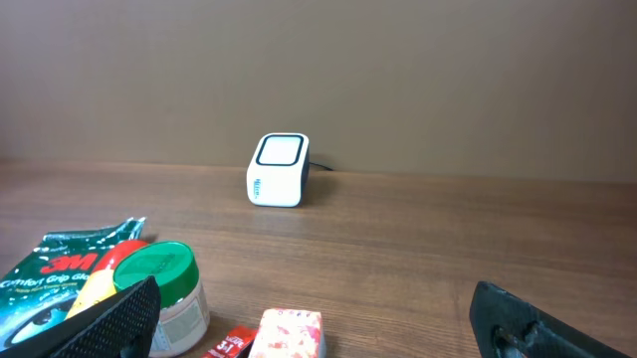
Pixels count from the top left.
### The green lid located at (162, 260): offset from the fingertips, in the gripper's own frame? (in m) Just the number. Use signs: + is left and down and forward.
[0.134, 0.111, 0.153]

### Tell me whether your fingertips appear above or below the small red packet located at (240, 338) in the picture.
Above.

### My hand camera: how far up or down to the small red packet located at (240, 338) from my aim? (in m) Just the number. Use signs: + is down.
0.178

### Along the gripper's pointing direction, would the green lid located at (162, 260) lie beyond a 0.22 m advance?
No.

